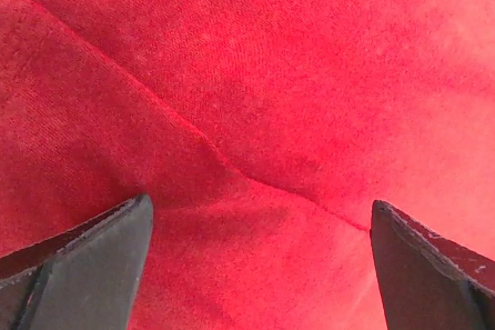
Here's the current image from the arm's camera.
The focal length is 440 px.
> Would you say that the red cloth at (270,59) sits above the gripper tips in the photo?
Yes
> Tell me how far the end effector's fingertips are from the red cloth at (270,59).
Roughly 5.1 cm
